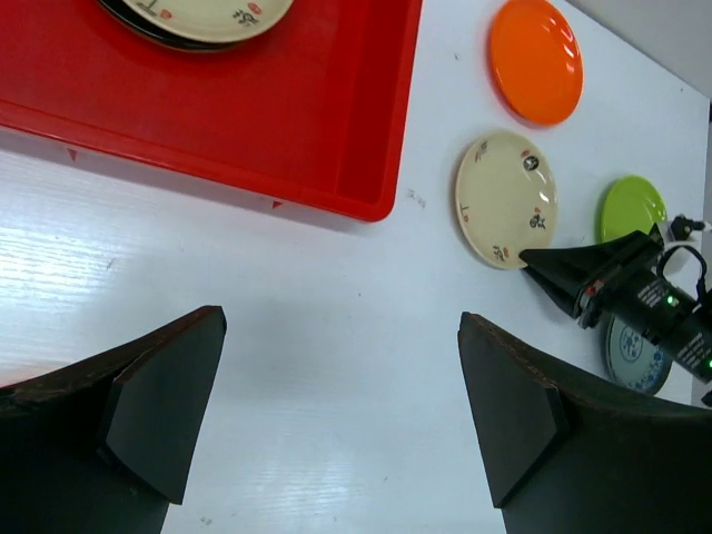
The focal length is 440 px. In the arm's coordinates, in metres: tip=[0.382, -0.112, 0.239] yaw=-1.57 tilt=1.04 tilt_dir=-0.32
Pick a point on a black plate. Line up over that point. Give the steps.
Black plate: at (141, 28)
Where the gripper would land: (214, 309)
Gap right in the picture ≈ -0.062 m
Gap up in the picture ≈ 0.200 m
Picture right, in the arm's axes = (cos(yaw), sin(yaw)) = (cos(-1.57), sin(-1.57)) = (0.001, -1.000)
Picture up, in the arm's axes = (-sin(yaw), cos(yaw)) = (1.000, 0.001)
Move = gap right × picture right + gap up × picture up = -0.062 × (0.001, -1.000) + 0.200 × (1.000, 0.001) = (0.200, 0.062) m
Goal = tip + move = (0.382, -0.112) + (0.200, 0.062) = (0.582, -0.050) m
Distance to move = √(0.200² + 0.062²) = 0.209 m
Already lined up (within 0.02 m)? 0.209 ≥ 0.02, so no
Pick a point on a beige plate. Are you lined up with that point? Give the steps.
Beige plate: at (505, 188)
Where the gripper would land: (214, 309)
Gap right in the picture ≈ 0.311 m
Gap up in the picture ≈ 0.138 m
Picture right, in the arm's axes = (cos(yaw), sin(yaw)) = (cos(-1.57), sin(-1.57)) = (0.001, -1.000)
Picture up, in the arm's axes = (-sin(yaw), cos(yaw)) = (1.000, 0.001)
Move = gap right × picture right + gap up × picture up = 0.311 × (0.001, -1.000) + 0.138 × (1.000, 0.001) = (0.138, -0.311) m
Goal = tip + move = (0.382, -0.112) + (0.138, -0.311) = (0.520, -0.423) m
Distance to move = √(0.138² + (-0.311)²) = 0.340 m
Lined up (within 0.02 m)? 0.340 ≥ 0.02, so no
